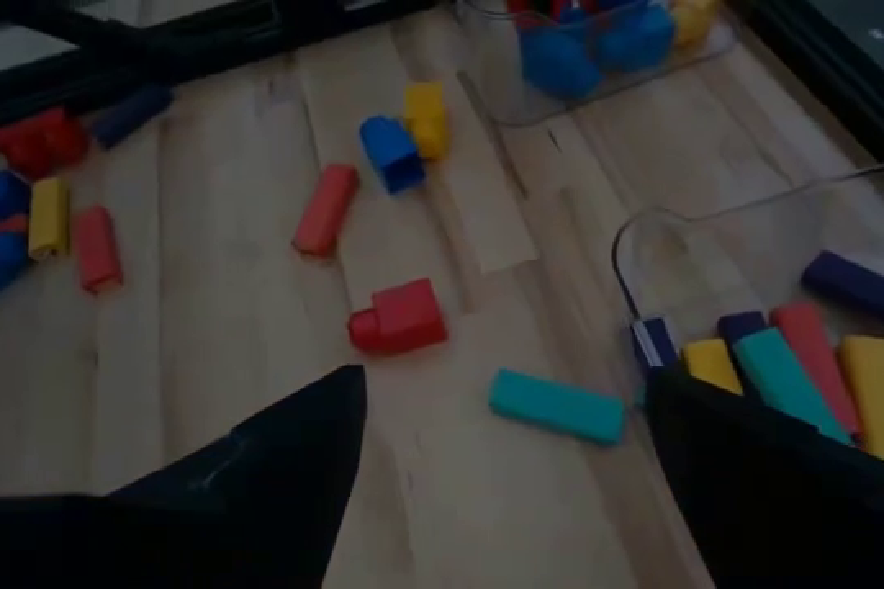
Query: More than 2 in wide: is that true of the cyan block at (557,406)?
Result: nope
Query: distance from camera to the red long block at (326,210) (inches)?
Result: 15.5 in
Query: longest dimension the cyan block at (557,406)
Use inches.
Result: 3.1 in
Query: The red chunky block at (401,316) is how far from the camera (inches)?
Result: 12.8 in
